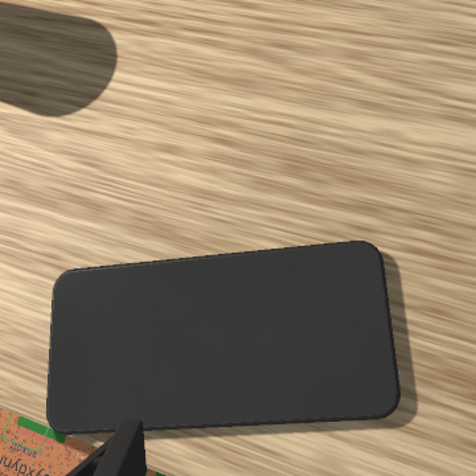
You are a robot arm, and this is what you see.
Depth aside, aligning with the spot at x=369, y=287 needs a move of 30mm right and 14mm up.
For the TCP to aim directly at the spot at x=433, y=118, the required in-plane correction is 64mm right and 84mm up.
The forward distance from the fingertips along the gripper's axis to the phone is 89mm.
The spot at x=230, y=401 lies roughly 88mm from the fingertips.
With respect to the gripper tips, the lateral displacement of the phone is 32mm left.
